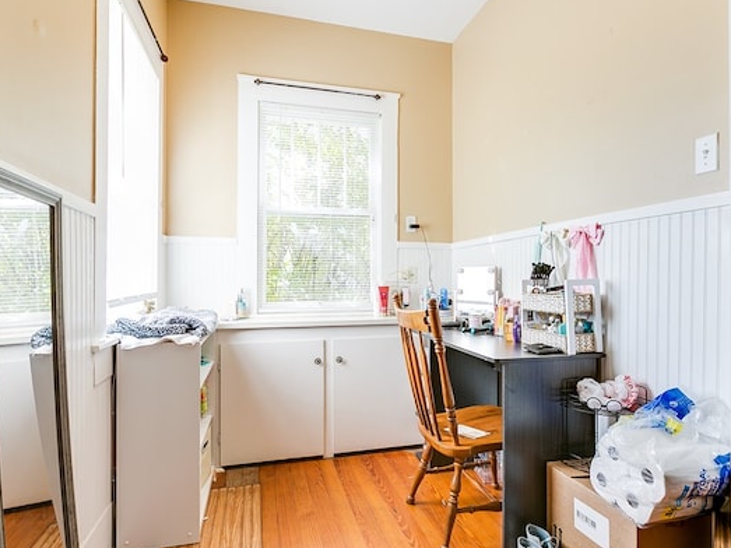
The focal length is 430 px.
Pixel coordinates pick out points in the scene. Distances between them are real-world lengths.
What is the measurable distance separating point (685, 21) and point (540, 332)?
118 centimetres

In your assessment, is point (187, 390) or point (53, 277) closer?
point (53, 277)

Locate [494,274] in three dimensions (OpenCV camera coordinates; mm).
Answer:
(728, 3, 2440)

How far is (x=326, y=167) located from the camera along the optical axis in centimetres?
287

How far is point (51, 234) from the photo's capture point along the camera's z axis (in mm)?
1220

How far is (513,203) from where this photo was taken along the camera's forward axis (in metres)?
2.33

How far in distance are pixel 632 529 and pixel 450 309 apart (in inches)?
71.3

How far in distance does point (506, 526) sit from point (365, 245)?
1826mm

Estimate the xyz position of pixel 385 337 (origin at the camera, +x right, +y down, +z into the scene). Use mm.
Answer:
(121, 388, 2659)

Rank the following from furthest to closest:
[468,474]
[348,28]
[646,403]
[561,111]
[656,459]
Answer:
[348,28] → [468,474] → [561,111] → [646,403] → [656,459]

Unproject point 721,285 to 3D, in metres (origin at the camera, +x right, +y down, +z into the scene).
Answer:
(1.08, 0.04, 1.29)

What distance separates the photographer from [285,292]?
280 centimetres

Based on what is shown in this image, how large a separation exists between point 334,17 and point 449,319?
2.05 metres

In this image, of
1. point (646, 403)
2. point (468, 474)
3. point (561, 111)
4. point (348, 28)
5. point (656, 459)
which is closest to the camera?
point (656, 459)

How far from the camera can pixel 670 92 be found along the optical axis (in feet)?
4.72

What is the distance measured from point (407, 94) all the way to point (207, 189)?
58.0 inches

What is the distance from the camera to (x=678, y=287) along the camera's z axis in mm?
1425

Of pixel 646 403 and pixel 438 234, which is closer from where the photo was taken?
pixel 646 403

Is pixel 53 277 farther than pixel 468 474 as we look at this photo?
No

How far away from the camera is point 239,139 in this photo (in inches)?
106

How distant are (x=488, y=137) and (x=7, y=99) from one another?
7.42 ft

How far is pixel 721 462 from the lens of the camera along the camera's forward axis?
3.86 ft

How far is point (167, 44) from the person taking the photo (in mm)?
2580
